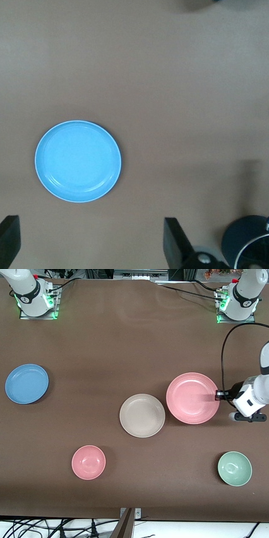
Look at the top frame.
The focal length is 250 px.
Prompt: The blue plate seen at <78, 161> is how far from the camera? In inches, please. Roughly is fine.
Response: About 22 inches

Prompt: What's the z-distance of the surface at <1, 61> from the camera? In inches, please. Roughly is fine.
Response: About 20 inches

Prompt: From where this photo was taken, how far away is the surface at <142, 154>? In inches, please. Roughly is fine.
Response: About 23 inches

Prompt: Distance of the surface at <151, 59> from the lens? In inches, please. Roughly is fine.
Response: About 21 inches

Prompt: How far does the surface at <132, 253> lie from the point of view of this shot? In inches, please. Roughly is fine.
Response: About 25 inches

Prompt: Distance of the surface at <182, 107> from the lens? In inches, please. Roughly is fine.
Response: About 22 inches

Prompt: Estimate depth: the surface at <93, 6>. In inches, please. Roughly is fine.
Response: About 20 inches

